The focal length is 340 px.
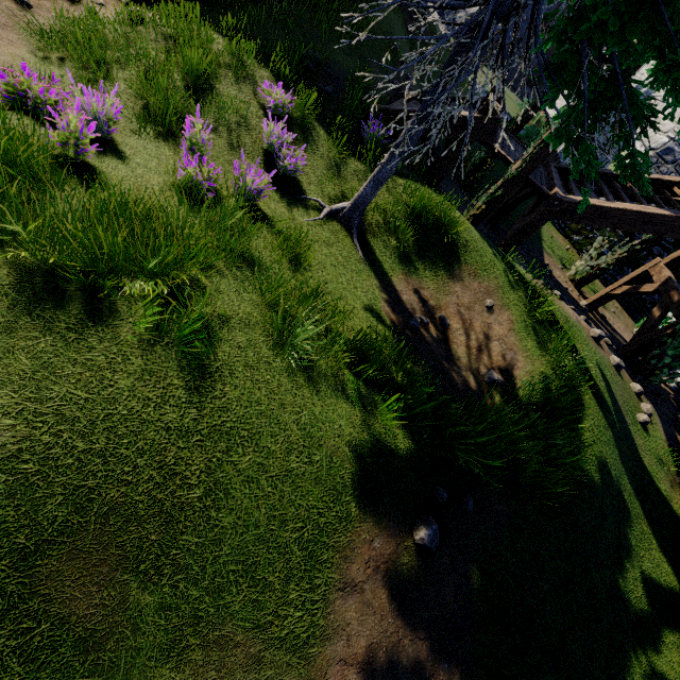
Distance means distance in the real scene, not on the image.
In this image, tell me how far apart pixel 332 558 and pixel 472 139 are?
9.04 m

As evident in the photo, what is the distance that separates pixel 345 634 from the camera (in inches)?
127

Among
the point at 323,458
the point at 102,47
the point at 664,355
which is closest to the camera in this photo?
the point at 323,458

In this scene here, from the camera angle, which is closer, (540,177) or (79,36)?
(79,36)

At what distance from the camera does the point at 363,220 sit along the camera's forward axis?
6672 millimetres

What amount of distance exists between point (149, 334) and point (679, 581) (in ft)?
30.2

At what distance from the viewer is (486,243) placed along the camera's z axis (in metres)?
7.61

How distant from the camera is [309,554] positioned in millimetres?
3240

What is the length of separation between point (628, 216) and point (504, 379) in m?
5.66

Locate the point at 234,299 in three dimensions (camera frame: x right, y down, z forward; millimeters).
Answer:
(-1186, -459, 3814)

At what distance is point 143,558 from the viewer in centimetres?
263

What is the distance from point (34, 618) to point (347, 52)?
11582mm

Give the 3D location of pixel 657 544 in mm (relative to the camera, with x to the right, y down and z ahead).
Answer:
(5724, 3692, 6137)

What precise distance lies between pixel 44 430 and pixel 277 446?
1827mm

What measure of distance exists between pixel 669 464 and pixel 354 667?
809 cm

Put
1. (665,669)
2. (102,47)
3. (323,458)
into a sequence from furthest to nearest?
1. (102,47)
2. (665,669)
3. (323,458)

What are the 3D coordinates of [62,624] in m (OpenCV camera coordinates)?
(-1.91, 1.96, 2.34)

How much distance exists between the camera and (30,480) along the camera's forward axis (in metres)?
2.39

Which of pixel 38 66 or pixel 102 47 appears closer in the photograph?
pixel 38 66

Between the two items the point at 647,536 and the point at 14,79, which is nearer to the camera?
the point at 14,79

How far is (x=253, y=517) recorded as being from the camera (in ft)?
10.1

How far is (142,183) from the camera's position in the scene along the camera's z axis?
4.46 metres

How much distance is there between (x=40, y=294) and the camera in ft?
9.36
